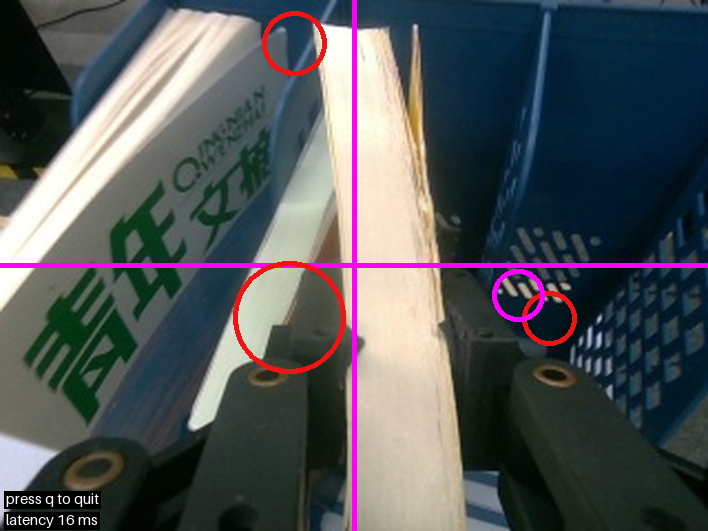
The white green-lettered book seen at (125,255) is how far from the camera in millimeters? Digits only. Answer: 183
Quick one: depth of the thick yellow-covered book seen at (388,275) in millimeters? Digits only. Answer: 88
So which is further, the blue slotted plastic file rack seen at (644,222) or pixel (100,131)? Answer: blue slotted plastic file rack seen at (644,222)
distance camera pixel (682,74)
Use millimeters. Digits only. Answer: 192
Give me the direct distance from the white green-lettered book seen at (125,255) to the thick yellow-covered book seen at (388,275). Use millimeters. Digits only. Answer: 135
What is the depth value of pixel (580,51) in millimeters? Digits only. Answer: 194
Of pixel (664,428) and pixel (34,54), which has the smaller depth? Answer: pixel (664,428)
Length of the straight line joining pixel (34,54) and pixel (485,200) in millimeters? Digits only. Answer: 1542
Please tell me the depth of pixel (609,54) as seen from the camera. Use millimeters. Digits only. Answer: 193
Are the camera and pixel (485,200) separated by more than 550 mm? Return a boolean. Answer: False
